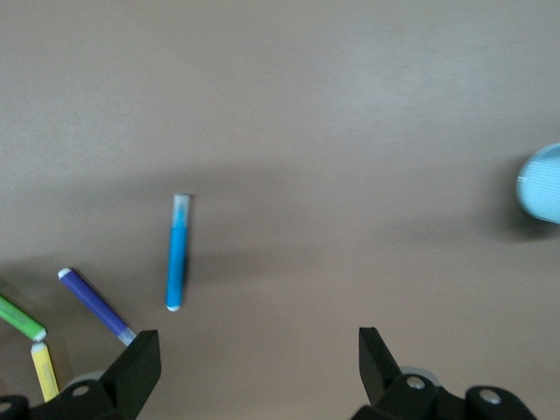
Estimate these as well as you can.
<question>Moving the blue cup away from the photo's centre by pulling: which side is the puller on, left or right?
1. left
2. right</question>
<answer>2. right</answer>
<question>Suppose two grippers wait at opposite side edges of the image. Which one, left or right, has the longer reach to the blue cup?
1. left
2. right</question>
<answer>1. left</answer>
